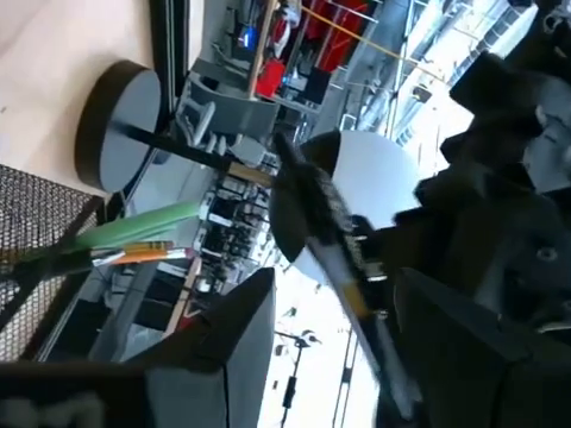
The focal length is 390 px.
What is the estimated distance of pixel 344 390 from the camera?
3.327 metres

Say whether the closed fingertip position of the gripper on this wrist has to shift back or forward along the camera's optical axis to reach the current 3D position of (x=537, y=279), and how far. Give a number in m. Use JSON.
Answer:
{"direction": "forward", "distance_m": 0.021}

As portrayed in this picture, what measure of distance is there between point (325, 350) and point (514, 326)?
140.82 inches

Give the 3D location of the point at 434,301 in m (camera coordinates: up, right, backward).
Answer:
(-0.018, 0.032, -0.080)

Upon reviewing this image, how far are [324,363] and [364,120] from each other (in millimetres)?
3024

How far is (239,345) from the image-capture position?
66mm

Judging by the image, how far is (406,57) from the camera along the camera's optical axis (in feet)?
15.574

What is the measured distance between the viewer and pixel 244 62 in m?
4.171

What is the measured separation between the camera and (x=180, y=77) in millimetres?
588

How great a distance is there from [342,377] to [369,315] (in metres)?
3.585

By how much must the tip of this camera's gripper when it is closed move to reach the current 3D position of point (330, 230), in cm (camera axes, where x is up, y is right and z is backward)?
(1.4, -0.1, -0.1)

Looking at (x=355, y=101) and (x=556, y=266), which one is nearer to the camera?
(x=556, y=266)

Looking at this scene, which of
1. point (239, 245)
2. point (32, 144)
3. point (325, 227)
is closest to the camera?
point (325, 227)

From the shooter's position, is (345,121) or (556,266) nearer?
(556,266)

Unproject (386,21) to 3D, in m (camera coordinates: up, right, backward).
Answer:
(2.359, 1.236, -4.672)

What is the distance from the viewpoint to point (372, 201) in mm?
401

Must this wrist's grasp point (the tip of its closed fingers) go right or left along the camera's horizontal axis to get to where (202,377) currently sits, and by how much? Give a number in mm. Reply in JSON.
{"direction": "left", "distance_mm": 25}

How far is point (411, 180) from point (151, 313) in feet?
9.149

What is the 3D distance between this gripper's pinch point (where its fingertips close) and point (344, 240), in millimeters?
12

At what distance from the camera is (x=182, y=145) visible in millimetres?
458

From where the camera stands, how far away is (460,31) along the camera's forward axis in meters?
4.302

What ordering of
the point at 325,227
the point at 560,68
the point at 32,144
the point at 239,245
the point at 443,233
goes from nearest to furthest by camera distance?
the point at 325,227
the point at 443,233
the point at 560,68
the point at 32,144
the point at 239,245

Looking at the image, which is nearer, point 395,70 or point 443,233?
point 443,233

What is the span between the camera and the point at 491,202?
0.448 ft

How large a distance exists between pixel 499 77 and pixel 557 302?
13.7cm

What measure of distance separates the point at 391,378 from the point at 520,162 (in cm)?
10.0

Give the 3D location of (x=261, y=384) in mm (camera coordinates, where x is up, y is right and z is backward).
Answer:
(-38, -5, -85)
